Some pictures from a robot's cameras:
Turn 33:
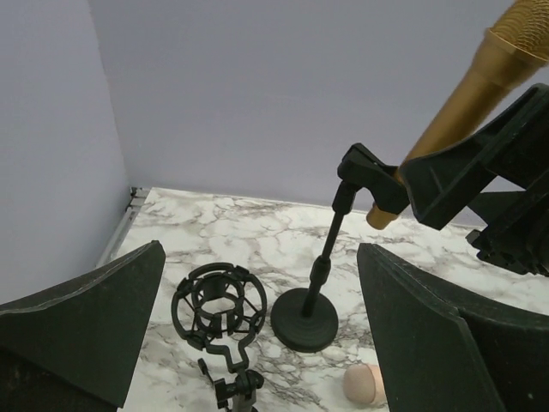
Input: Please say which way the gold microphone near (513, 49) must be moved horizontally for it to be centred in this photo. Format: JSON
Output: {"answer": "left"}
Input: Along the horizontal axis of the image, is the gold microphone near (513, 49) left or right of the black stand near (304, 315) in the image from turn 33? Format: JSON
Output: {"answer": "right"}
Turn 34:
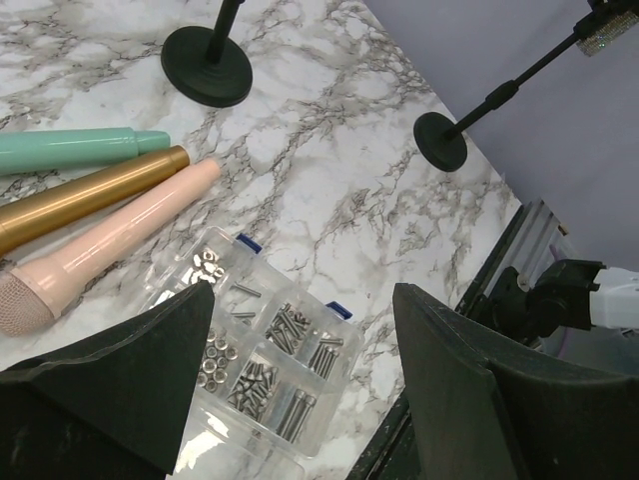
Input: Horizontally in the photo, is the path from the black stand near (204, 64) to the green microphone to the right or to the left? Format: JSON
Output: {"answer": "left"}
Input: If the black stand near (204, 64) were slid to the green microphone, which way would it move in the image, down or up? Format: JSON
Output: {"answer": "down"}
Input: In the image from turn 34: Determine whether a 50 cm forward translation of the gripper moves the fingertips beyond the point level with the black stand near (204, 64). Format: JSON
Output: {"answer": true}
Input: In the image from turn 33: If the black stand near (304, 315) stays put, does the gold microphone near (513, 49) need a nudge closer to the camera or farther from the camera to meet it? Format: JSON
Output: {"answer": "farther"}
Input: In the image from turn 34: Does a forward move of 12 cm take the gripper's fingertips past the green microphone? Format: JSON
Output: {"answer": false}
